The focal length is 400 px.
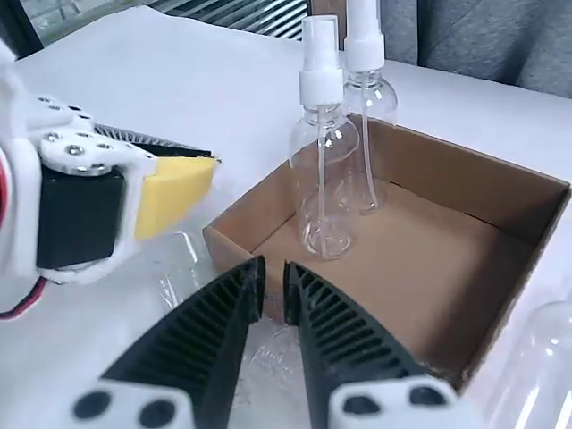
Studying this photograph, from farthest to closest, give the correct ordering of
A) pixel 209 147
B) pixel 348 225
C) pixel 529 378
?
pixel 209 147, pixel 348 225, pixel 529 378

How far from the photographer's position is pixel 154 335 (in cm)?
9.4

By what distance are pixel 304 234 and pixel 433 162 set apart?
10.7 cm

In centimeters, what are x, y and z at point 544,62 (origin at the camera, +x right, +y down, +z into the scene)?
(25.8, -15.7, 41.6)

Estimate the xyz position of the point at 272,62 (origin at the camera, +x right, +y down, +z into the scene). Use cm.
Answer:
(-3.1, -20.9, 55.2)

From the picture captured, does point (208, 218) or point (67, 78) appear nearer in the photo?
point (208, 218)

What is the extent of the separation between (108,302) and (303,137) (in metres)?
0.18

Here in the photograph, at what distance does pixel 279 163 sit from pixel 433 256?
0.17 metres

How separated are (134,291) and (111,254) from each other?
17.4cm

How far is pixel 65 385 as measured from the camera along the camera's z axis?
24.0cm

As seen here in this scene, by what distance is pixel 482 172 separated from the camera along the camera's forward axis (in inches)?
10.64

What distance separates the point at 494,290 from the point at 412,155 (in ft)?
0.36

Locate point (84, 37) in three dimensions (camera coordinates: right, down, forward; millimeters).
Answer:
(-349, -296, 672)

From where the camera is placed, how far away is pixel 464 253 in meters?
0.29

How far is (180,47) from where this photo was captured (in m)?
0.61

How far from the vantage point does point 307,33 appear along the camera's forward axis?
20.5cm

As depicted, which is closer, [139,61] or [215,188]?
[215,188]

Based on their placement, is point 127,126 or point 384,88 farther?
point 127,126

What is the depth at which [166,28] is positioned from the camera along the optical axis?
674mm

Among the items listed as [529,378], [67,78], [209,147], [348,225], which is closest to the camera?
[529,378]

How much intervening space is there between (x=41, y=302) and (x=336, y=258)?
0.21 m

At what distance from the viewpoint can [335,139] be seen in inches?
9.21

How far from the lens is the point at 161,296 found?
282 mm
